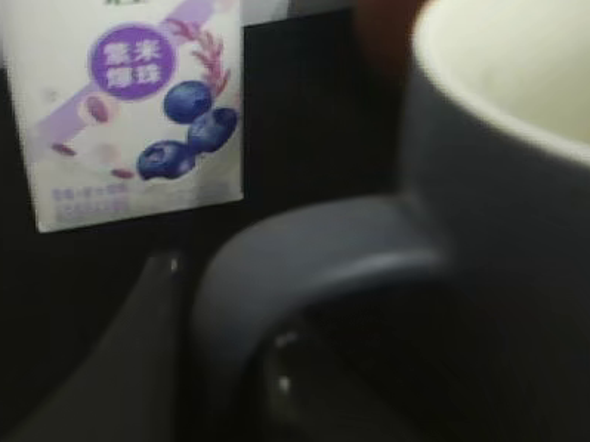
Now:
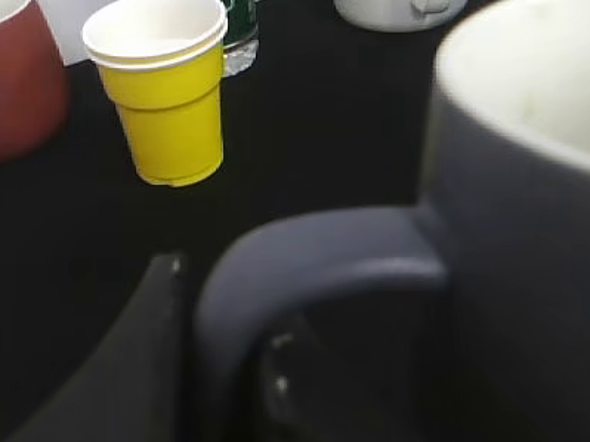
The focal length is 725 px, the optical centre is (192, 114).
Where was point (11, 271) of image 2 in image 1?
out of view
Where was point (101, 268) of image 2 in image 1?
out of view
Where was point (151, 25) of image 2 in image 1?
out of view
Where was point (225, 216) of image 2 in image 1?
out of view
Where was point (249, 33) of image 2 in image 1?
out of view
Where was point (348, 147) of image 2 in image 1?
out of view
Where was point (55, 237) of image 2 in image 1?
out of view
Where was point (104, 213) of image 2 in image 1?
out of view
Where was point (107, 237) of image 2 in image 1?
out of view
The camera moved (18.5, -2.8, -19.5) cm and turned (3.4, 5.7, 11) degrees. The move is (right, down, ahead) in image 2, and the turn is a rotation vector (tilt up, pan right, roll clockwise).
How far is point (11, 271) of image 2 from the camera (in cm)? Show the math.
Same point in image 1: out of view, so can't triangulate
Estimated depth: about 33.1 cm
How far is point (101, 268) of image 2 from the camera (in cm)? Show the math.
Same point in image 1: out of view, so can't triangulate
Estimated depth: about 32.2 cm
